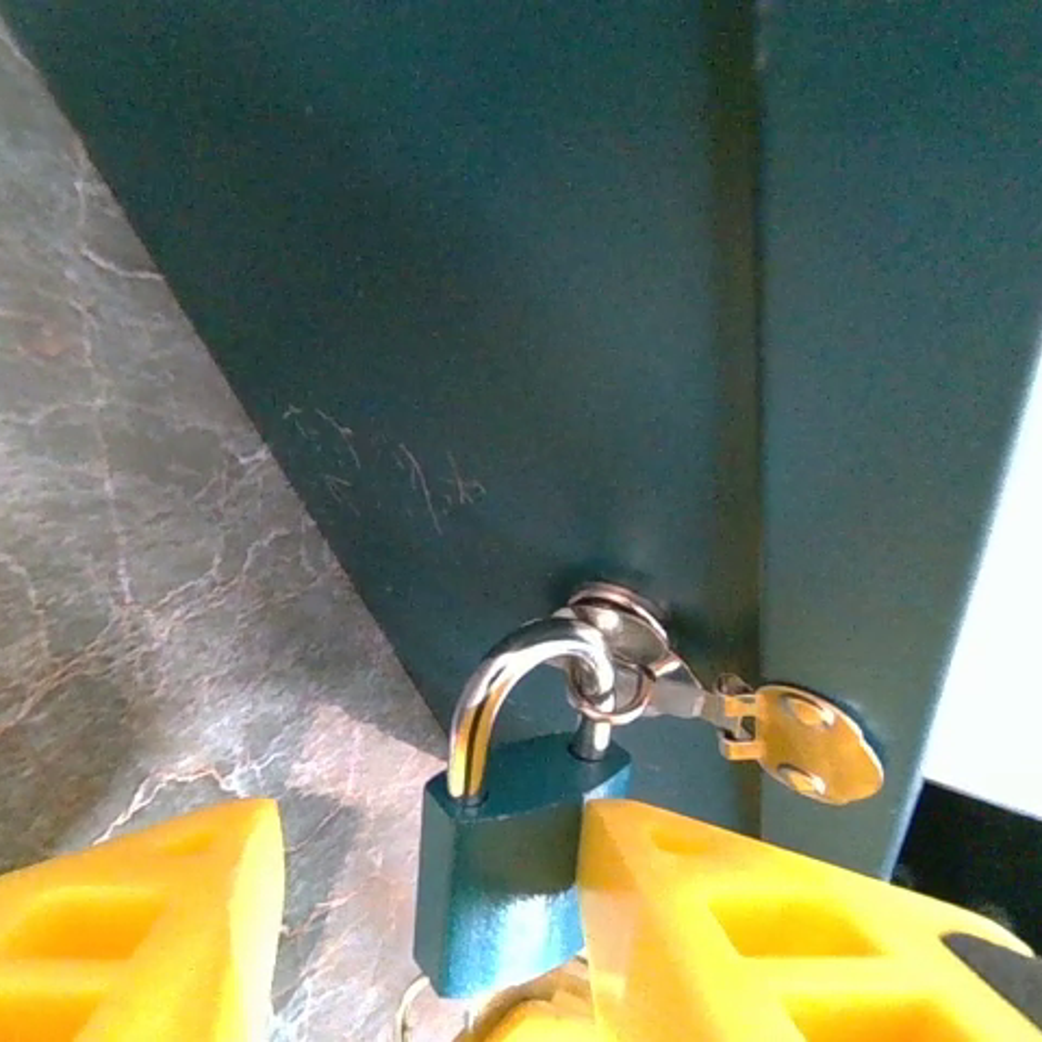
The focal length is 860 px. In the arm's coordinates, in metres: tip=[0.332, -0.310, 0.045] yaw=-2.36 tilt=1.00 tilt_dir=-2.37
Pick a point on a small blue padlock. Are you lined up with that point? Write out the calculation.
Small blue padlock: at (500, 880)
Spot straight below the gripper: (430, 839)
Offset right in the picture ~ -0.002 m
Offset up in the picture ~ 0.001 m
Picture right, in the arm's axes = (cos(yaw), sin(yaw)) = (cos(-2.36), sin(-2.36)) = (-0.710, -0.704)
Picture up, in the arm's axes = (-sin(yaw), cos(yaw)) = (0.704, -0.710)
Move = offset right * picture right + offset up * picture up = -0.002 * (-0.710, -0.704) + 0.001 * (0.704, -0.710) = (0.002, 0.001) m
Goal = tip + move = (0.332, -0.310) + (0.002, 0.001) = (0.334, -0.309) m
Length of the move = sqrt(0.002**2 + 0.001**2) = 0.002 m
Lined up (within 0.02 m)? 0.002 < 0.02, so yes
